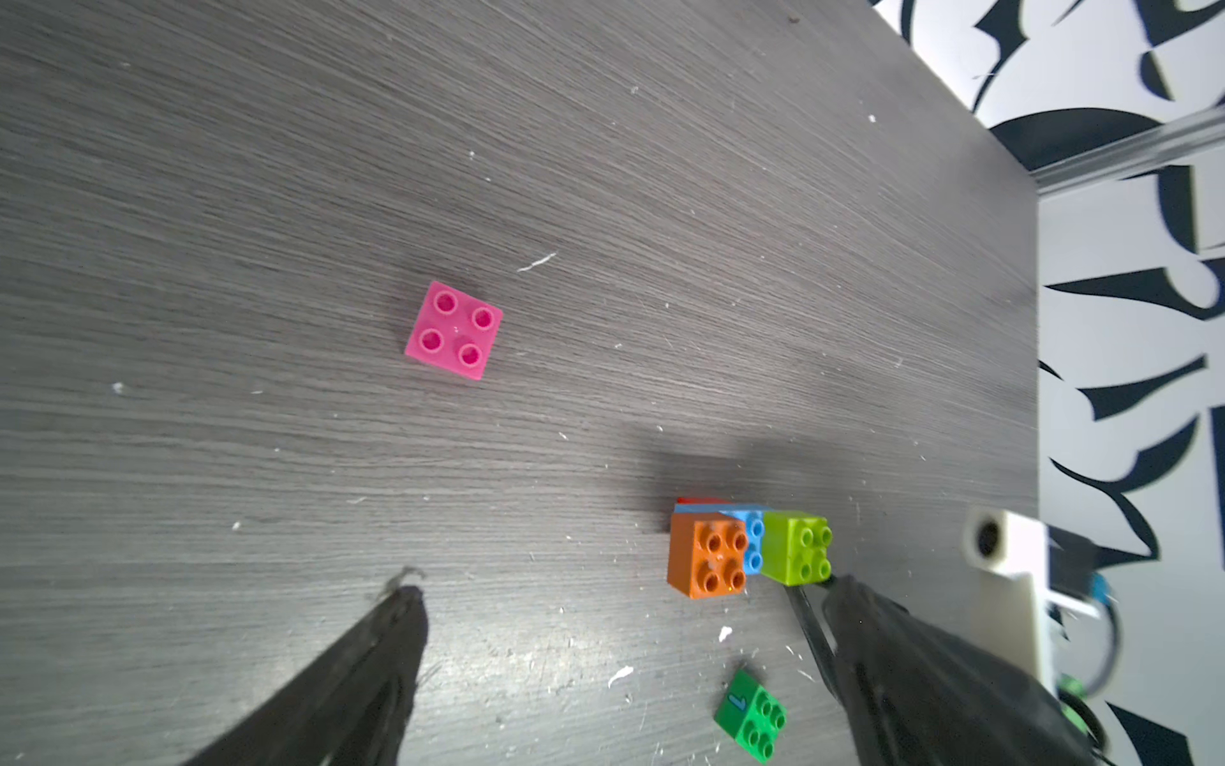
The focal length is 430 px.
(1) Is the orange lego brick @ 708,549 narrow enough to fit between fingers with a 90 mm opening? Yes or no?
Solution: yes
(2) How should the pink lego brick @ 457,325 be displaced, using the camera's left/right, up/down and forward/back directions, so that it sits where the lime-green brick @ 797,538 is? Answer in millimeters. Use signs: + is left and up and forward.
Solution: -166, -103, 46
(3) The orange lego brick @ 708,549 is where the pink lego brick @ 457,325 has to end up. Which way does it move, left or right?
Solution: right
